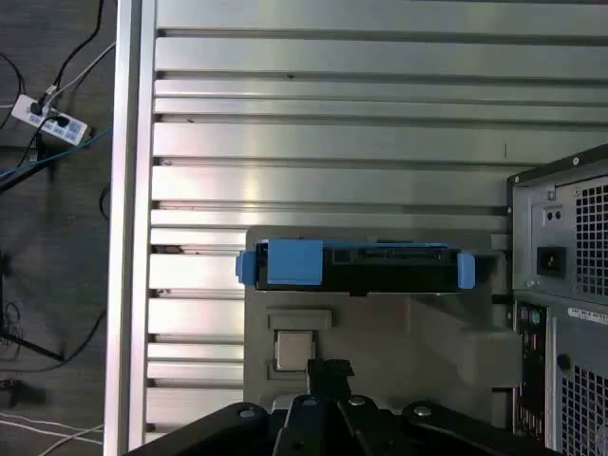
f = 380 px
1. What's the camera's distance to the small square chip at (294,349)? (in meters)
0.318 m
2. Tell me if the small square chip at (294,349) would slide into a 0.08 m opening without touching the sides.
yes
